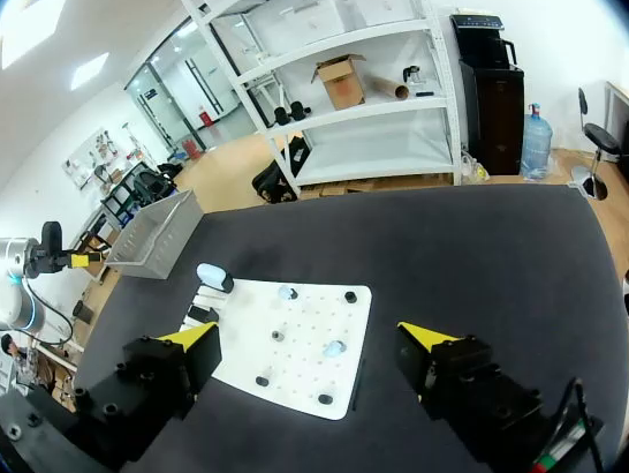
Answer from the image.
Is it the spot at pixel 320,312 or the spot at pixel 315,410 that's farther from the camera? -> the spot at pixel 320,312
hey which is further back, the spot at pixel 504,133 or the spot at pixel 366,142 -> I'd go with the spot at pixel 366,142.
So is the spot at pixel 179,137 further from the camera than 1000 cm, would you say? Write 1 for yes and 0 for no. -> 0
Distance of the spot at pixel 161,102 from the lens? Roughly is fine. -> Estimated at 334 cm.
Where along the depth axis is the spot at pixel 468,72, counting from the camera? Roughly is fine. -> 96 cm from the camera.
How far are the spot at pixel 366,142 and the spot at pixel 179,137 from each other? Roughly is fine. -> Roughly 388 cm in a straight line.
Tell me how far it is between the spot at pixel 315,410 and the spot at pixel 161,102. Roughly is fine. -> Roughly 499 cm in a straight line.
